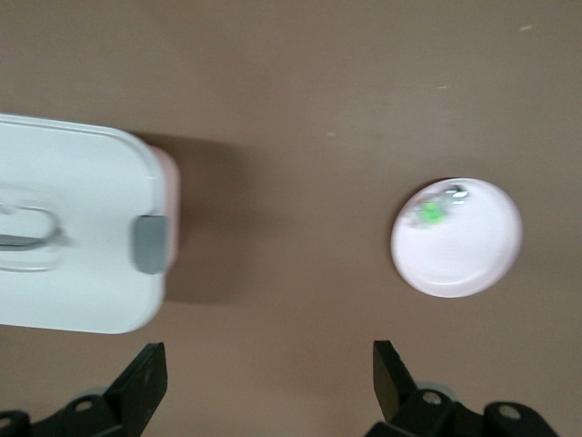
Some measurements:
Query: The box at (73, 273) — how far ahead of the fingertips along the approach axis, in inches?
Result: For the fingertips to be even with the box at (73, 273), the arm must advance 8.9 inches.
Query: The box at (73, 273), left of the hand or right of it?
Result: To bring the tool in line with the box at (73, 273), nudge it left.
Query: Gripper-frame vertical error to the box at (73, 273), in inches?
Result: The up/down offset of the box at (73, 273) from the tool axis, in the gripper frame, is 1.0 inches down.
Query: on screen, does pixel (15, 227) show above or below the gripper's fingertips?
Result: In the photo, pixel (15, 227) is above the gripper's fingertips.
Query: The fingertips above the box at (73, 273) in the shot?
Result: No.
